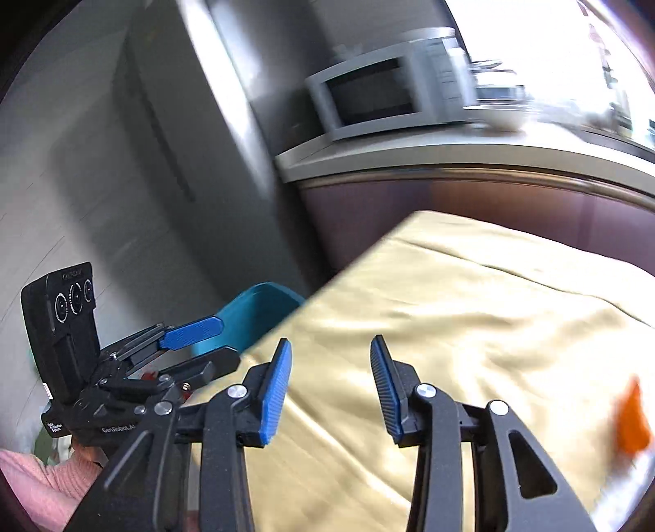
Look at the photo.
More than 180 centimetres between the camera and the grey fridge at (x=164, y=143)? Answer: Nope.
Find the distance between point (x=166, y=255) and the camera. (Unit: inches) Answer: 49.2
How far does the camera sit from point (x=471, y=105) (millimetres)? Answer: 456
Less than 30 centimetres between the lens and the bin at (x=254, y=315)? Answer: Nope.
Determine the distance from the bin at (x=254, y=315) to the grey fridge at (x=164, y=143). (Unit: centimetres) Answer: 83.4
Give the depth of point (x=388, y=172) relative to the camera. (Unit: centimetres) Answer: 49.8
